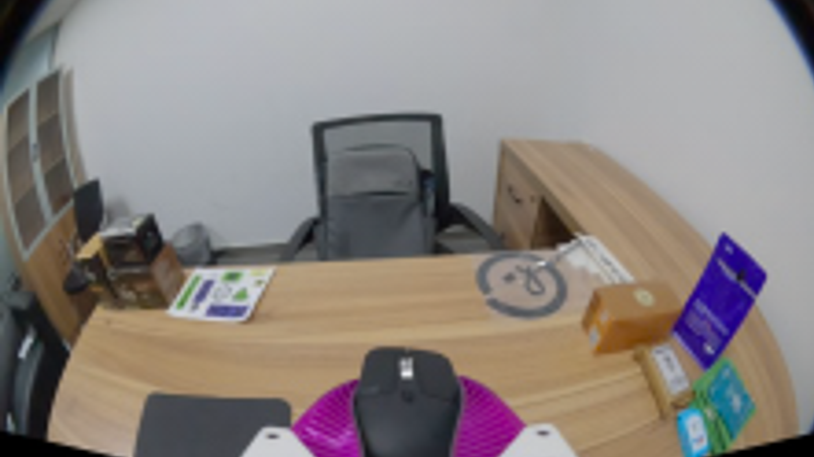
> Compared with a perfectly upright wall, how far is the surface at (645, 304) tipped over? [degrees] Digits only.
88
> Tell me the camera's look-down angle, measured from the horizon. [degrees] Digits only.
32
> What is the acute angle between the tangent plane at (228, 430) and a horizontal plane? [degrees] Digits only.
0
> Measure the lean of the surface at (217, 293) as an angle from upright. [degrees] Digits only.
89
